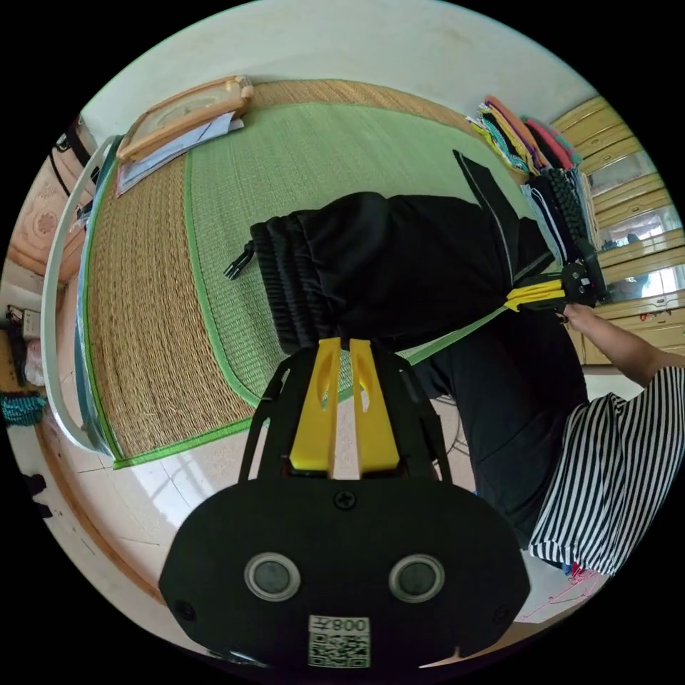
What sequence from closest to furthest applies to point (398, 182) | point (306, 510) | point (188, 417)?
point (306, 510)
point (188, 417)
point (398, 182)

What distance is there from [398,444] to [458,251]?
0.297 metres

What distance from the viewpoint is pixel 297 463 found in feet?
0.201

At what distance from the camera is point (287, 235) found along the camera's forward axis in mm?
183

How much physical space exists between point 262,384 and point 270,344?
1.70 inches

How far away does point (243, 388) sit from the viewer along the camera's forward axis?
0.195 m

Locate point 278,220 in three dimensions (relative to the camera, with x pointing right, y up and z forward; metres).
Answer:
(-0.070, 0.135, 0.181)

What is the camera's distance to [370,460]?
0.063 m

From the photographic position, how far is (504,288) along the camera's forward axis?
0.283 metres

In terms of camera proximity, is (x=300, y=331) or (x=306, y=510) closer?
(x=306, y=510)

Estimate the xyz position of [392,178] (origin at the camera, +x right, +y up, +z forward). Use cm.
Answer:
(8.3, 29.5, 26.8)

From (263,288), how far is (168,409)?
180mm

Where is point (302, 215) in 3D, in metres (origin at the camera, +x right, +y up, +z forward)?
(-0.046, 0.147, 0.192)

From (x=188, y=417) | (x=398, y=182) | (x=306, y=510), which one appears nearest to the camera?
(x=306, y=510)

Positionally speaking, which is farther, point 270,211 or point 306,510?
point 270,211

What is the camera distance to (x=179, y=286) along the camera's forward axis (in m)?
0.186

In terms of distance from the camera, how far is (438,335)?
245 millimetres

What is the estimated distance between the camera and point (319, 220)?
195 mm

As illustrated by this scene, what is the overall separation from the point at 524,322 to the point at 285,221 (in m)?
0.437

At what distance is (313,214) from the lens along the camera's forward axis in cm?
19.5

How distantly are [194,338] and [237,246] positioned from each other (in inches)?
4.70

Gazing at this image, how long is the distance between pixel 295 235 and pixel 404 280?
132 mm
